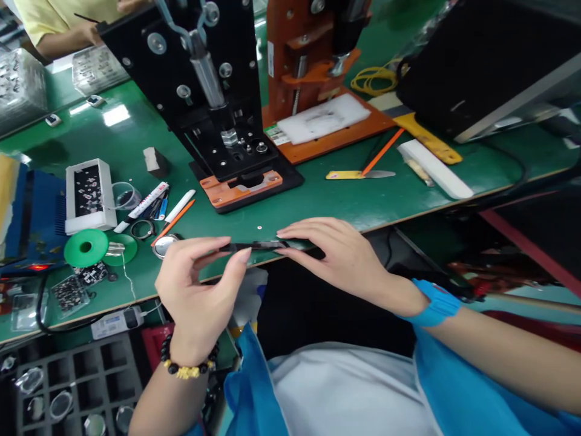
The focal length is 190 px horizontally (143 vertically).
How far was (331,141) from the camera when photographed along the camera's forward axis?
0.33 metres

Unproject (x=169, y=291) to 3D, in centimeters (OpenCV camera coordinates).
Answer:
(-9.9, 8.4, 13.6)

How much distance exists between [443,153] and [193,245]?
1.215 feet

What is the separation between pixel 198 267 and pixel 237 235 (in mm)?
102

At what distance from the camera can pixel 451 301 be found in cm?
26.6

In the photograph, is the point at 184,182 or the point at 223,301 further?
the point at 184,182

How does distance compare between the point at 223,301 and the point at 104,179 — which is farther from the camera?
the point at 104,179

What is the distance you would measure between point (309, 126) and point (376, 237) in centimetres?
88.2

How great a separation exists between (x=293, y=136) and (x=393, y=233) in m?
0.92

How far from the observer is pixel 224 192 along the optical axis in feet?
0.92

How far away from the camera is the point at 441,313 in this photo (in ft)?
0.86

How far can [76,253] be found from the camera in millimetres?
183

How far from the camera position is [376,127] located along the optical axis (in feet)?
1.13

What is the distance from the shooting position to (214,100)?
0.492 ft

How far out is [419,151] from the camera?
1.143ft

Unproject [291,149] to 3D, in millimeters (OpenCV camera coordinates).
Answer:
(-2, -145, 320)

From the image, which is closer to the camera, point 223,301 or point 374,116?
point 223,301

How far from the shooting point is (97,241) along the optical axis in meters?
0.19

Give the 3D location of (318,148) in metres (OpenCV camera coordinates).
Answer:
(0.037, -0.143, 0.325)

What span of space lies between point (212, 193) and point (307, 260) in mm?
186

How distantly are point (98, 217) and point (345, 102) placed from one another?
0.47 m
